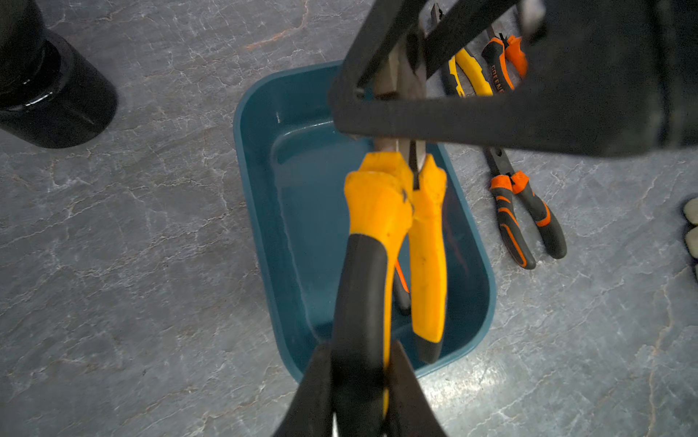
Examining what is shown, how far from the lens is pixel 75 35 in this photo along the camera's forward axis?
0.898 ft

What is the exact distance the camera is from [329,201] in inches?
9.97

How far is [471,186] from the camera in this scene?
27.9 centimetres

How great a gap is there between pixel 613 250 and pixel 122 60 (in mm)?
587

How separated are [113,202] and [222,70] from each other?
17.2 centimetres

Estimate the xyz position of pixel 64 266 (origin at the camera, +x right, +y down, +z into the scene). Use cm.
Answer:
(-25.6, 4.2, 21.7)

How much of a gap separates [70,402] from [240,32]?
14.67 inches

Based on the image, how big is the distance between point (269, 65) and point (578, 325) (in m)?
0.431

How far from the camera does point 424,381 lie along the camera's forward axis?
0.735 ft

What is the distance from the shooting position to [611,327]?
255 millimetres

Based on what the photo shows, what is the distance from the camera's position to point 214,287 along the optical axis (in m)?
0.225

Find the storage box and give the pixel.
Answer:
[260, 212]

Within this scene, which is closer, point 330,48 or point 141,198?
point 141,198

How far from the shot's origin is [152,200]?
0.238 meters

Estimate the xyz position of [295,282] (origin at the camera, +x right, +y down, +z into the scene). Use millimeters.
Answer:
(-52, 58, 228)

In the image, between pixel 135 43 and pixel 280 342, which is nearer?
pixel 280 342

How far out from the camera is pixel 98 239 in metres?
0.225
